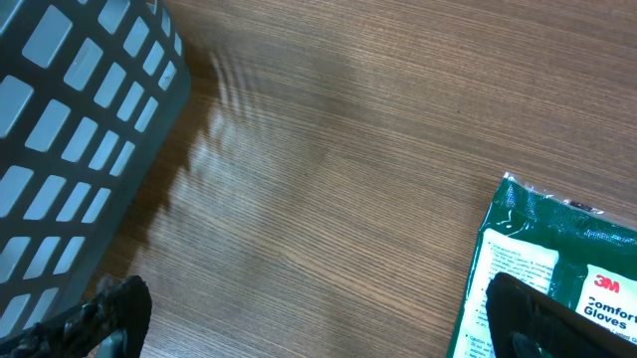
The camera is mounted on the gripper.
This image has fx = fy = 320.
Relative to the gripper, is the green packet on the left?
no
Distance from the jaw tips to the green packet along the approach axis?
Something like 12.1 cm.
